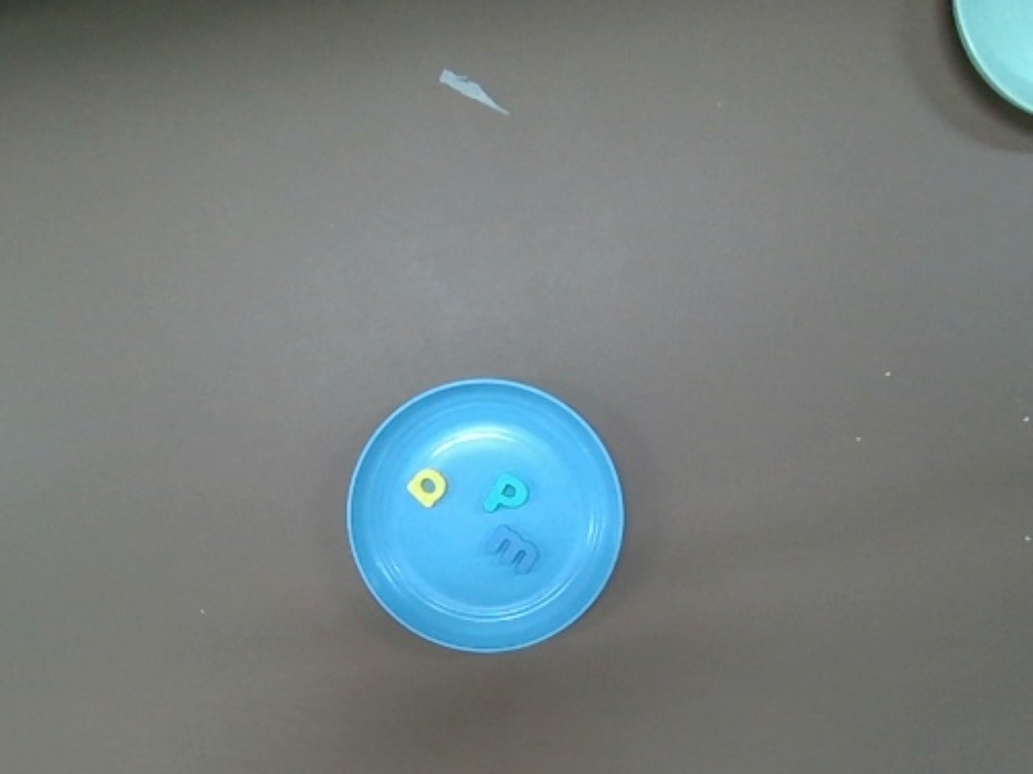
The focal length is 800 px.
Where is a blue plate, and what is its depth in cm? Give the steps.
Pixel: (485, 508)
Endpoints: (348, 516), (623, 516)
Span in the image = 623 - 348 = 275 px
True span ~ 19.7 cm
Depth = focal length * true span / span in the image = 800 * 19.7 / 275 = 57.3 cm
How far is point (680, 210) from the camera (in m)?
0.564
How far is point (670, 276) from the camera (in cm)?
57.0
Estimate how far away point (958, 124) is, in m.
0.551
